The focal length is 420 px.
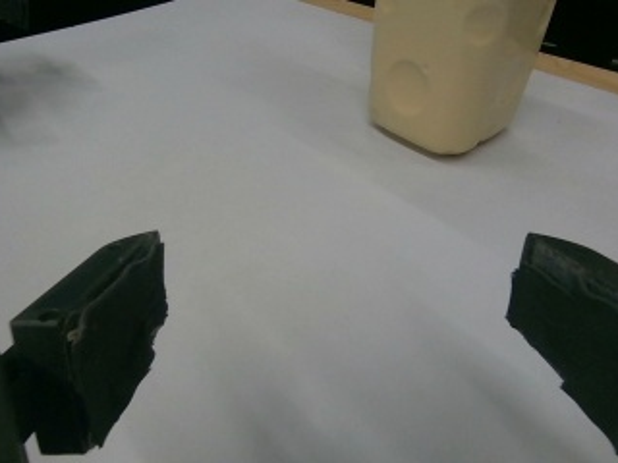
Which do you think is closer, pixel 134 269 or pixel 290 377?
pixel 134 269

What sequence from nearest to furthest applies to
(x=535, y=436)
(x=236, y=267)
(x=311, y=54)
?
(x=535, y=436), (x=236, y=267), (x=311, y=54)

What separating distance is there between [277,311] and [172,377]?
5.2 cm

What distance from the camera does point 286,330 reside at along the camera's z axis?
0.183m

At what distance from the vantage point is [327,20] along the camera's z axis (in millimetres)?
479

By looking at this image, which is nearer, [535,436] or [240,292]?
[535,436]

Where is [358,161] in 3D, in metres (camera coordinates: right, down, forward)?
(0.032, -0.046, 0.276)

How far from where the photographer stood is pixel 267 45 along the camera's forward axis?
1.391ft

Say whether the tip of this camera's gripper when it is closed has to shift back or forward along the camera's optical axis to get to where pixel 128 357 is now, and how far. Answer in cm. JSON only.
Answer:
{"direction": "back", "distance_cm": 3.9}

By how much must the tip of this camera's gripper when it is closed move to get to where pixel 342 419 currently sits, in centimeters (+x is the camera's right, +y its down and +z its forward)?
(0.8, 6.4, 4.4)

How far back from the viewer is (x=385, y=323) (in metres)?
0.186

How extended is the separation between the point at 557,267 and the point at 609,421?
0.088ft

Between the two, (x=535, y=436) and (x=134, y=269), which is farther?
(x=535, y=436)

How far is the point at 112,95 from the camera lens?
13.76 inches

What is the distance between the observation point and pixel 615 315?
6.9cm

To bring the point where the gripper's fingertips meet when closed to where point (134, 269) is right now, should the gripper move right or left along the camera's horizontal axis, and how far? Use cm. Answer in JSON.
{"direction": "left", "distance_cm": 3.6}

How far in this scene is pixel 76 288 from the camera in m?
0.065

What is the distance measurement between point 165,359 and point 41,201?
14.8 cm

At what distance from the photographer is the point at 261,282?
203 millimetres

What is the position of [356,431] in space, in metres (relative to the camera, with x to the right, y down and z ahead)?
(0.017, 0.073, 0.153)

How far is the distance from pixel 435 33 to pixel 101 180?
0.217 m

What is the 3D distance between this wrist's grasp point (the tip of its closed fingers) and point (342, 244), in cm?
11.0

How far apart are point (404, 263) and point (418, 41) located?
12.6 centimetres

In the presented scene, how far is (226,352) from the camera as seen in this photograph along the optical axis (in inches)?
6.95

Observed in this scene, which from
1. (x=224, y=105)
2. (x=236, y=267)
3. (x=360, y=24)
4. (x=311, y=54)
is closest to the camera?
(x=236, y=267)

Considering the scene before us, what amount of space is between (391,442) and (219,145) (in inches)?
8.54

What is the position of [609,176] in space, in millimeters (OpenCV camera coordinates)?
(183, -34, 260)
